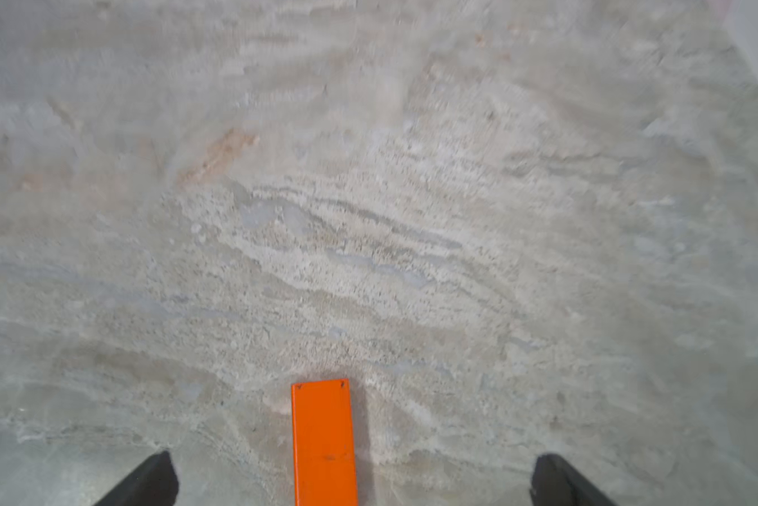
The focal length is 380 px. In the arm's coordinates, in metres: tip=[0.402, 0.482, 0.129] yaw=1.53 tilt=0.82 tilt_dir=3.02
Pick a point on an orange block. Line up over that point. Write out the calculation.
Orange block: at (326, 488)
Spot straight below the gripper: (345, 443)
Error right in the picture ≈ -0.008 m
Error up in the picture ≈ -0.018 m
Picture right, in the arm's axes = (cos(yaw), sin(yaw)) = (cos(1.53), sin(1.53)) = (0.041, 0.999)
Picture up, in the arm's axes = (-sin(yaw), cos(yaw)) = (-0.999, 0.041)
Move = error right × picture right + error up × picture up = -0.008 × (0.041, 0.999) + (-0.018) × (-0.999, 0.041) = (0.018, -0.009) m
Goal = tip + move = (0.402, 0.482) + (0.018, -0.009) = (0.420, 0.473) m
Distance to move = √(0.018² + (-0.009)²) = 0.02012 m
Lined up already (within 0.02 m)? 0.02012 ≥ 0.02, so no
